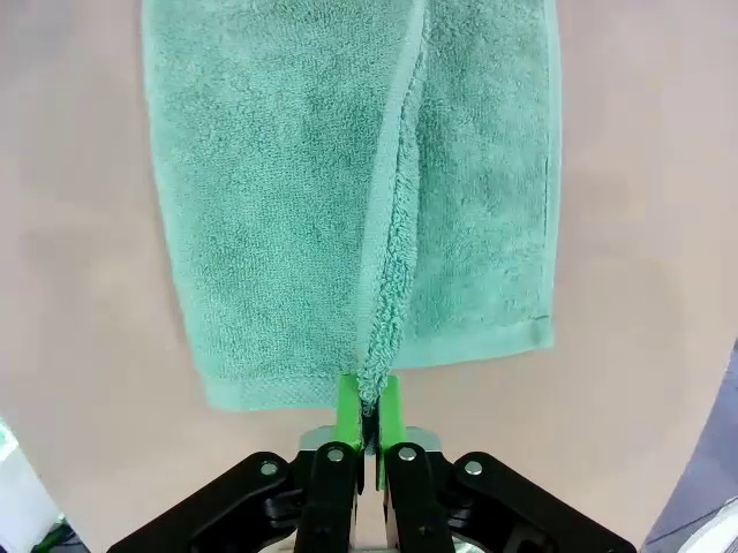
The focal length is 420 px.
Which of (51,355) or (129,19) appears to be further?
(51,355)

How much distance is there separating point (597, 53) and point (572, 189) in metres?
0.075

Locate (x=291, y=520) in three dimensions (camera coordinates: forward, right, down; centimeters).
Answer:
(9.9, -2.1, 6.3)

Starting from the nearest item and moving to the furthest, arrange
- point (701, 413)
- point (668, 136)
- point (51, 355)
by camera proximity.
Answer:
point (668, 136) < point (51, 355) < point (701, 413)

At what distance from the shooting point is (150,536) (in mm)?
76

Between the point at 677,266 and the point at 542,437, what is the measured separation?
0.142 metres

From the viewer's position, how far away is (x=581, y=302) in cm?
21.5

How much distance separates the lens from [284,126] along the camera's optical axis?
17.5cm

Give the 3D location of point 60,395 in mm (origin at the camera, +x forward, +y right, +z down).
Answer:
(225, -214, 76)

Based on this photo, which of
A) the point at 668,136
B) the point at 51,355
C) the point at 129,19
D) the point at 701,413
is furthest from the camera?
the point at 701,413

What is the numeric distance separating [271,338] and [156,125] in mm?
124

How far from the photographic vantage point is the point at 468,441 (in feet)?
0.807

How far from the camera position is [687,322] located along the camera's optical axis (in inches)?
8.85

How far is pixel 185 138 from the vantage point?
0.174m

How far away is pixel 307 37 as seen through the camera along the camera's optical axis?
16.0cm

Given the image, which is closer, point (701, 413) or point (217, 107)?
point (217, 107)

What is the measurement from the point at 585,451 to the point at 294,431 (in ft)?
0.671

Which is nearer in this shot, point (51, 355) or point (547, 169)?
point (547, 169)

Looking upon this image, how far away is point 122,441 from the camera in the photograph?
9.42 inches

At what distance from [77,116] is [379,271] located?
0.180 metres

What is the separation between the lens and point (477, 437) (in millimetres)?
245

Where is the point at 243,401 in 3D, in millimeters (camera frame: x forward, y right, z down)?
(228, -73, 67)
